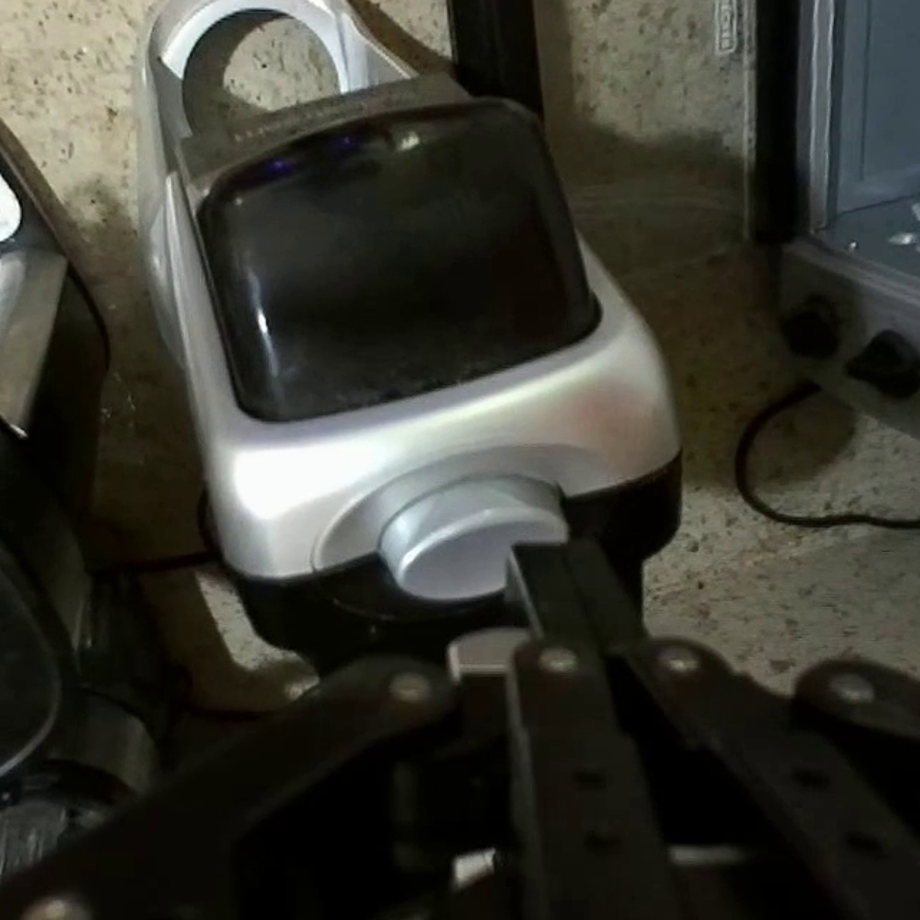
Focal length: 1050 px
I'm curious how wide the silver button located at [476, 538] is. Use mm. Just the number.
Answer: 25
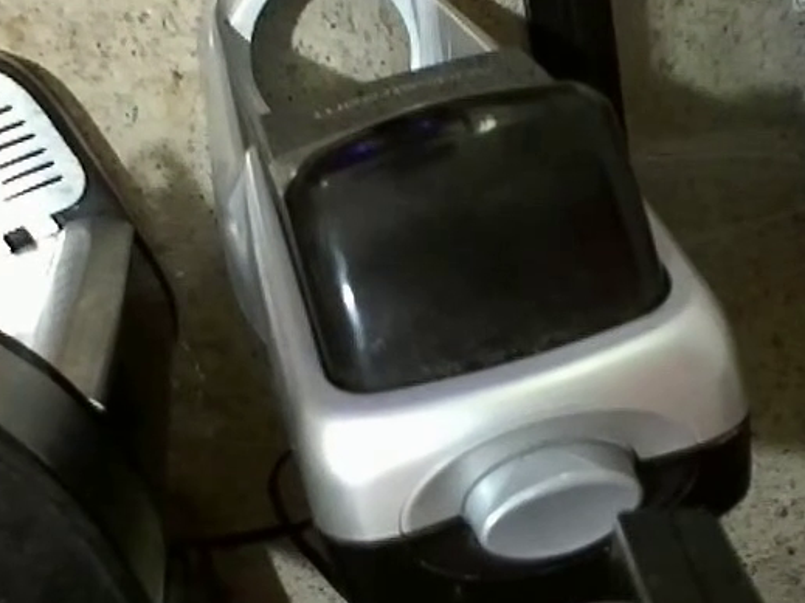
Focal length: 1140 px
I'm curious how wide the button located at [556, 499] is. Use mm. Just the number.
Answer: 25
